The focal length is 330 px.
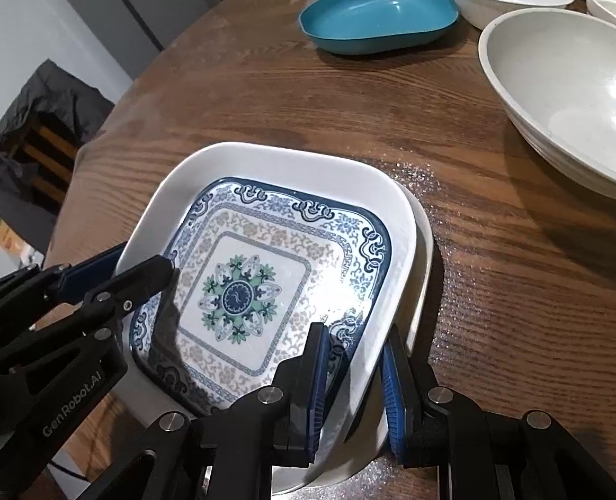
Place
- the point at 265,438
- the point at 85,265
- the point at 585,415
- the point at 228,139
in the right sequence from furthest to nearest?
the point at 228,139 > the point at 85,265 > the point at 585,415 > the point at 265,438

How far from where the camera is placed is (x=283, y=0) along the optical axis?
1.103 feet

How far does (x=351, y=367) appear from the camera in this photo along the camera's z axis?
0.374 ft

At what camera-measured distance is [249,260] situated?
5.92 inches

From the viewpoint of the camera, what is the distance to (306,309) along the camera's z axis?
0.132 metres

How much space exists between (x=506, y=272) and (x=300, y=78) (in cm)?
20.5

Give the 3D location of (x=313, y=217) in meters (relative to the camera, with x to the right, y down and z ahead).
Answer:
(0.003, -0.015, 0.148)

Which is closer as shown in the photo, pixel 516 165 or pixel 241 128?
pixel 516 165

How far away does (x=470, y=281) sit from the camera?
131 millimetres

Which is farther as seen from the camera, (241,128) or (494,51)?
(241,128)

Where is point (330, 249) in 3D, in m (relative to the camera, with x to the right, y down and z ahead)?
(0.010, 0.000, 0.139)

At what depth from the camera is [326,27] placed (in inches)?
9.88

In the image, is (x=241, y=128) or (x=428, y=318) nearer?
(x=428, y=318)

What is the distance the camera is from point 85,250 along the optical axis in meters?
0.253

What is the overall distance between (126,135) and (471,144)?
0.341 metres

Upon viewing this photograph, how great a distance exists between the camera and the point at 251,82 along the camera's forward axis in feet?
0.838

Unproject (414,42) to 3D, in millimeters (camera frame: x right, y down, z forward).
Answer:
(72, -150, 191)

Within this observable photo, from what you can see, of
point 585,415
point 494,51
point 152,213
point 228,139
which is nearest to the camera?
point 585,415

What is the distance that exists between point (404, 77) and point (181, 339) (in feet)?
0.693

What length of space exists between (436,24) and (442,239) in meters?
0.194

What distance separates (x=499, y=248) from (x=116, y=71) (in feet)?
6.504

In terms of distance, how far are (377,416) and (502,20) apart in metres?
0.198

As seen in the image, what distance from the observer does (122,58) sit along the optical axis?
4.220ft
